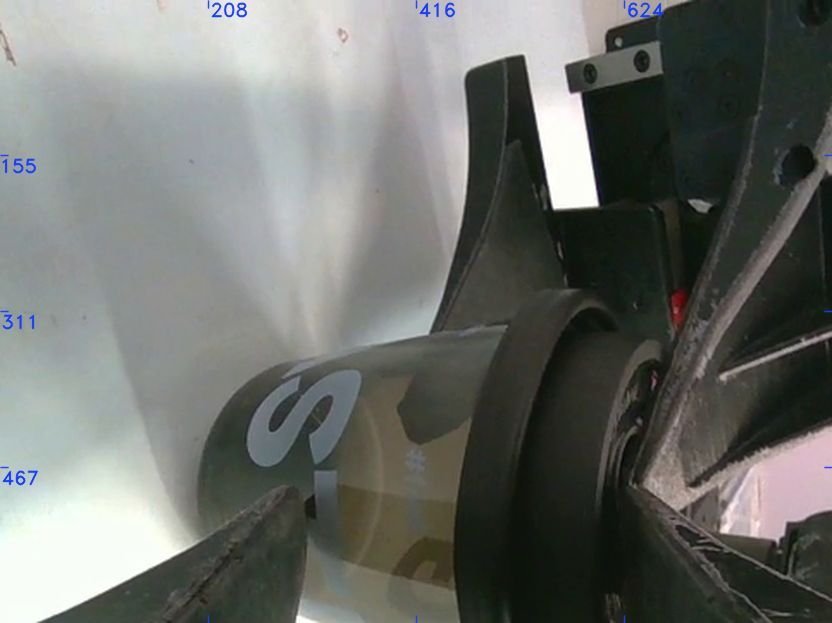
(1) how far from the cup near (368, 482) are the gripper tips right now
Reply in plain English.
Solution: Around 2.4 cm, I'd say.
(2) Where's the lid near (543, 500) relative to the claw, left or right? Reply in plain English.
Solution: Hmm, right.
